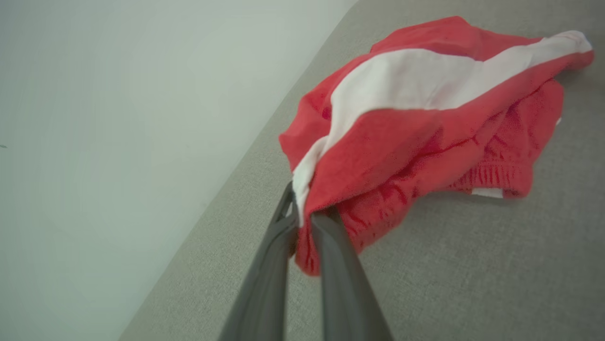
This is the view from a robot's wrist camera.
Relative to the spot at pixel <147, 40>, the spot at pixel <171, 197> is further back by 86 millimeters.
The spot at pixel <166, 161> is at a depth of 469 millimeters.
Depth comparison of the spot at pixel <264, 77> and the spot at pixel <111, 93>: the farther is the spot at pixel <264, 77>.
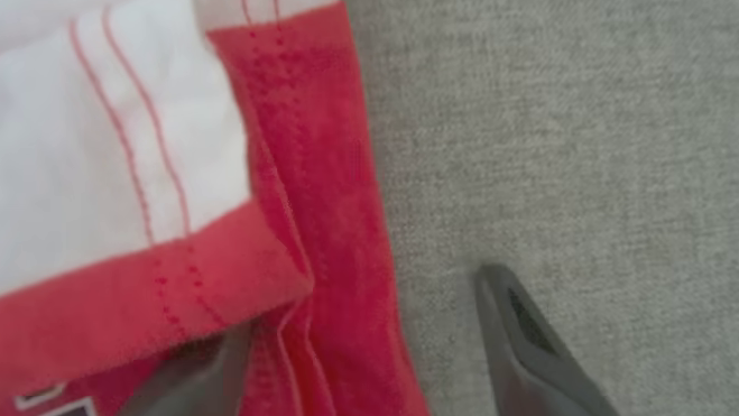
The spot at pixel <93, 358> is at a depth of 79 millimeters.
